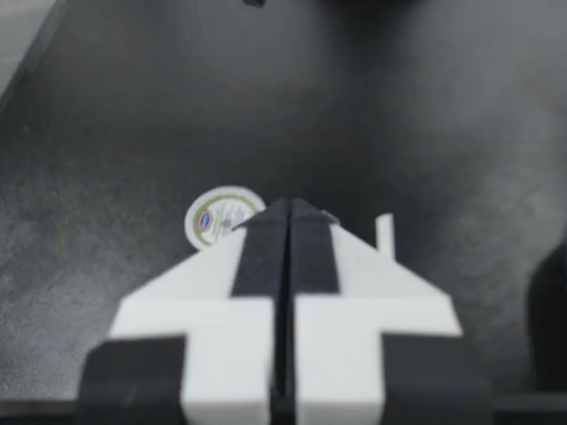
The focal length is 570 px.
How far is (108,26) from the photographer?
1.798 feet

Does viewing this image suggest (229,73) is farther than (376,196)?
Yes

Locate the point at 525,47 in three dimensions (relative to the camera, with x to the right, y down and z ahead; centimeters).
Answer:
(21.4, -15.2, 49.2)

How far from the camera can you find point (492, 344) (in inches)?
12.78

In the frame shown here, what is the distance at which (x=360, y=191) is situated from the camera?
400mm

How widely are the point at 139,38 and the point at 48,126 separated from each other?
131 millimetres

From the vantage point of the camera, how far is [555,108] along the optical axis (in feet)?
1.446

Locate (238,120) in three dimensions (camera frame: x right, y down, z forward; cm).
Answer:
(-3.4, -8.0, 45.3)

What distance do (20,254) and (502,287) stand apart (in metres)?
0.316

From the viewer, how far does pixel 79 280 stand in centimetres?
36.8

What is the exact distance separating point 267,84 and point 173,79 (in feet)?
0.271

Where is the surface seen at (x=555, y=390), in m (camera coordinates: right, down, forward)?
(0.150, 0.093, 0.308)

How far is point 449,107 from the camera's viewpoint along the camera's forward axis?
448mm

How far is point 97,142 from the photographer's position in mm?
446

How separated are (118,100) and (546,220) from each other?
34.6 centimetres

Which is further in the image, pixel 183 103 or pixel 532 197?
pixel 183 103

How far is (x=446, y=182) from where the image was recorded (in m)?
0.401

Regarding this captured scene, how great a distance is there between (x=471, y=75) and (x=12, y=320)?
0.393 meters

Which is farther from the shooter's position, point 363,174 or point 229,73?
point 229,73

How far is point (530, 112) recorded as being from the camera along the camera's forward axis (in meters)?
0.440

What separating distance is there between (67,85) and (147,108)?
84 millimetres
